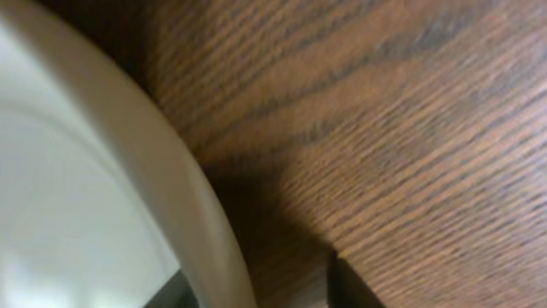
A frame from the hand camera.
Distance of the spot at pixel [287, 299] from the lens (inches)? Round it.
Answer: About 4 inches
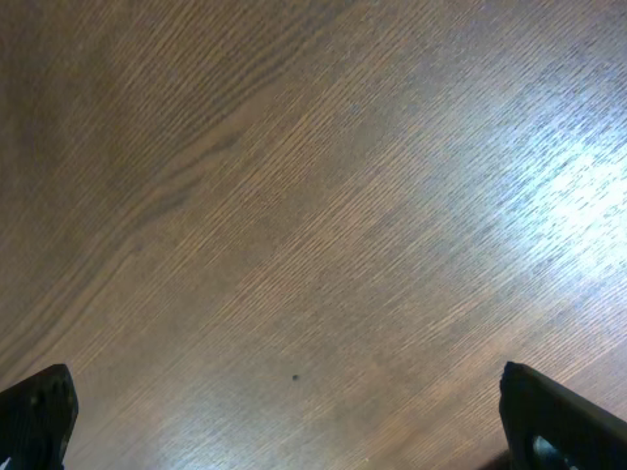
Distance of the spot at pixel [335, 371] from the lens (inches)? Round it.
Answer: About 12 inches
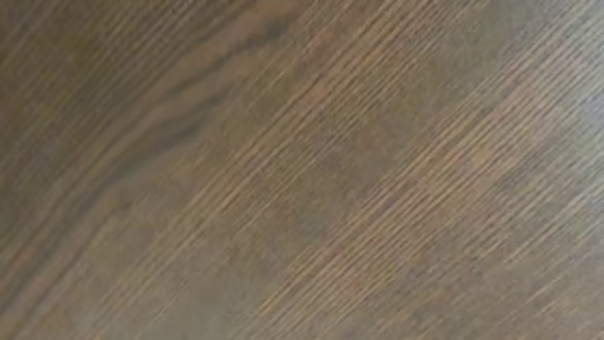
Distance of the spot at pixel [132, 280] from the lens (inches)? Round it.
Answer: About 12 inches
